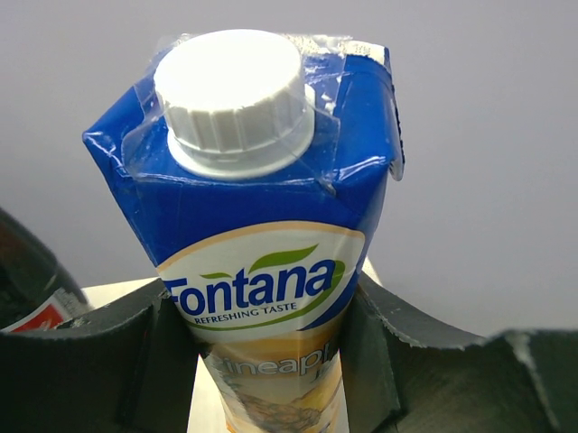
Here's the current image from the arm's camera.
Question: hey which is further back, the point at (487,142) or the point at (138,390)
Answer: the point at (487,142)

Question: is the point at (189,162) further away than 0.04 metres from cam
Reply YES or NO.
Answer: YES

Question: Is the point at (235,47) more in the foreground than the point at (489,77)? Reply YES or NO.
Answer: YES

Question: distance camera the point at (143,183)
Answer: approx. 0.069 metres

